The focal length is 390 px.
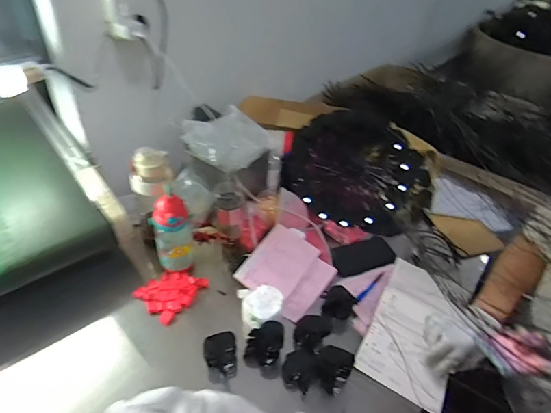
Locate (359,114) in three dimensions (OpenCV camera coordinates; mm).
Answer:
(243, -265, 1131)

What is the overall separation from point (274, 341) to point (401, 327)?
0.270 meters

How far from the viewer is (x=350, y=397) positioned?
74.0 centimetres

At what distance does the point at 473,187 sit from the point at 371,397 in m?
0.833

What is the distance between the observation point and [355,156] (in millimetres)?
1132

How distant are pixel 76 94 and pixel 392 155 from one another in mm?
815

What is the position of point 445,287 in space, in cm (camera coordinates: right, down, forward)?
(40.0, 19.1, 92.6)

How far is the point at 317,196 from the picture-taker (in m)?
1.126

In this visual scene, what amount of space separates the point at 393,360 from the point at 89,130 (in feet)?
2.815

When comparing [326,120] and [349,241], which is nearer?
[349,241]

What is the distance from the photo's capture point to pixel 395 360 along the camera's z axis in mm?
770

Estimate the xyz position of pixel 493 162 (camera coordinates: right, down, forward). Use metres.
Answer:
(0.854, -0.173, 1.538)

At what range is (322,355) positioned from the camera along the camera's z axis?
2.403 ft

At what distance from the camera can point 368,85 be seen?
61.39 inches

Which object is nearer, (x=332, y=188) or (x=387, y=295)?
(x=387, y=295)

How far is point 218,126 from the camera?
0.955 metres

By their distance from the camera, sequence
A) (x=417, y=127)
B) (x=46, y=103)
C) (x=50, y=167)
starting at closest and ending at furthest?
(x=50, y=167)
(x=46, y=103)
(x=417, y=127)

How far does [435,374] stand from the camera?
75.5cm

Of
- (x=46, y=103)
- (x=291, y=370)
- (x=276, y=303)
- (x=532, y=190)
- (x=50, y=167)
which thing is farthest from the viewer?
(x=532, y=190)

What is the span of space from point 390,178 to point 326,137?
0.213m

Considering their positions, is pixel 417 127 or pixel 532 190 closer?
pixel 532 190

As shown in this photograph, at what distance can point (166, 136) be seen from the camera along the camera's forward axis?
3.524 feet

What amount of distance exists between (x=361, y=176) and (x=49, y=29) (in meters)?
0.814
